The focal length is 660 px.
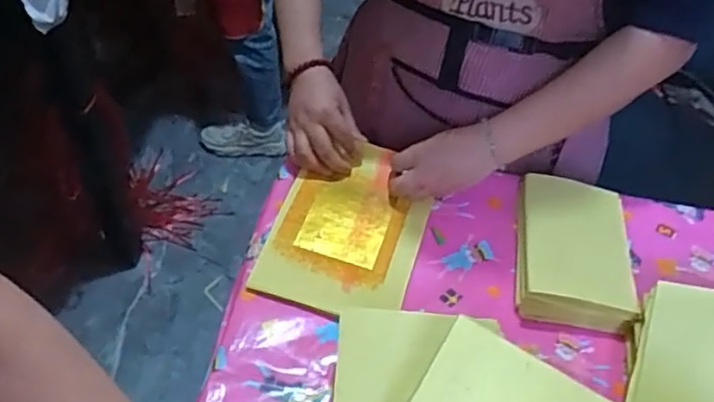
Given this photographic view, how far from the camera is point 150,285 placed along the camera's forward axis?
153.0 cm

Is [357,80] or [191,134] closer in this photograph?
[357,80]

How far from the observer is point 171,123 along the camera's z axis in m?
1.782

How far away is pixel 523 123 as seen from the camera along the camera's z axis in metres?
0.712

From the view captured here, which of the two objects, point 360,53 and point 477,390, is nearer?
point 477,390

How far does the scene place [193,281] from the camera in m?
1.541

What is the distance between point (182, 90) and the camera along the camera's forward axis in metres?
2.118

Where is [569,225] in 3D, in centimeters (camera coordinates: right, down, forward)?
(23.8, 2.8, 73.8)

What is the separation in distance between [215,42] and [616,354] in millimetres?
1599

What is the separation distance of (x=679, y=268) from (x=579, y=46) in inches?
10.87

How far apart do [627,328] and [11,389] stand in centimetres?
57.0

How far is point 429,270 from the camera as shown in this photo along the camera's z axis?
0.720 meters

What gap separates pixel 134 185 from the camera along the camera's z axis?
5.427 feet

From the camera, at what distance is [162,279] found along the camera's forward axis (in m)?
1.542

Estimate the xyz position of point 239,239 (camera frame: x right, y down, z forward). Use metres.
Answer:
(-0.289, 0.094, 1.618)

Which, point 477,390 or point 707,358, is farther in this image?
point 707,358

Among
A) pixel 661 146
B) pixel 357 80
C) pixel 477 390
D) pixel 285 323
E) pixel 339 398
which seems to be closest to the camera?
pixel 477 390

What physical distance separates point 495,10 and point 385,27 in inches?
7.59

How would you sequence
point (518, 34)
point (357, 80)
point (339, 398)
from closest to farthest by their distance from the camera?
1. point (339, 398)
2. point (518, 34)
3. point (357, 80)

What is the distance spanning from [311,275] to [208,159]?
3.906ft

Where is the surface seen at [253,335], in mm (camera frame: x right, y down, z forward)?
(-103, 133, 654)

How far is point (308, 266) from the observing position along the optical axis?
70.1 centimetres

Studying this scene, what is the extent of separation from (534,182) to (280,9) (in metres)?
0.366
